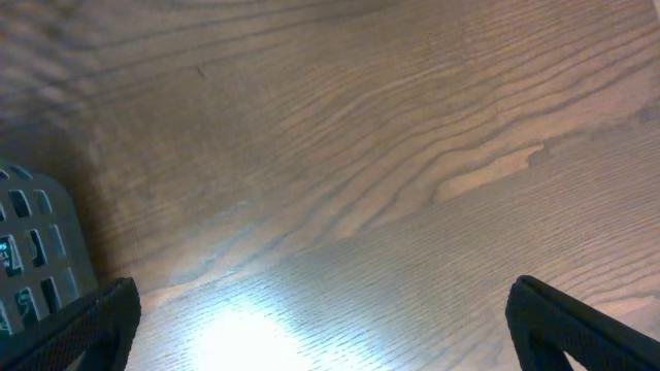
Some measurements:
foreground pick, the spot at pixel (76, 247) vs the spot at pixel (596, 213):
spot at pixel (76, 247)
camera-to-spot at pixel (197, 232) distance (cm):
31
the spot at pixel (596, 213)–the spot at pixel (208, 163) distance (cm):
39
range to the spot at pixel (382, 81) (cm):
32
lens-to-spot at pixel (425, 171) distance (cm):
33
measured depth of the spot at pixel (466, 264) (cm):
33
